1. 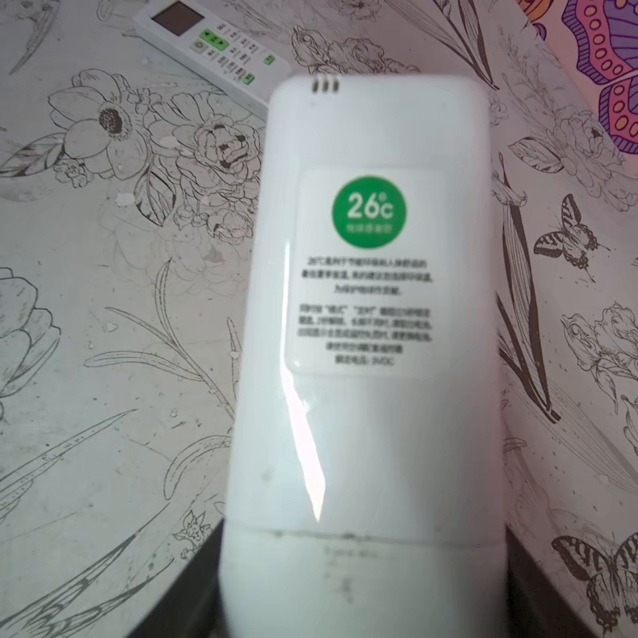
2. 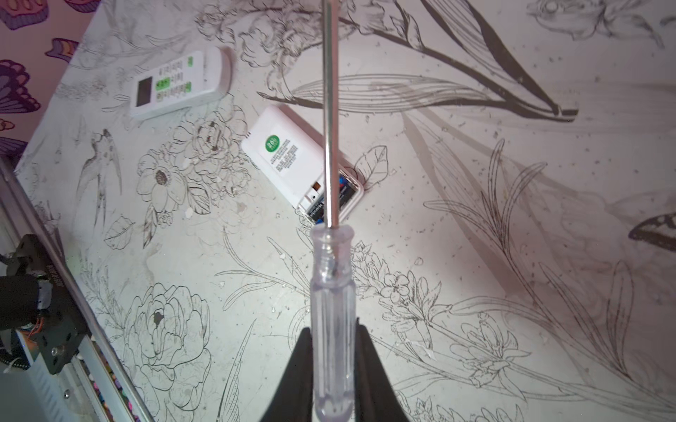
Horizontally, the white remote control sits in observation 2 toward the left.
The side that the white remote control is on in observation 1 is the left.
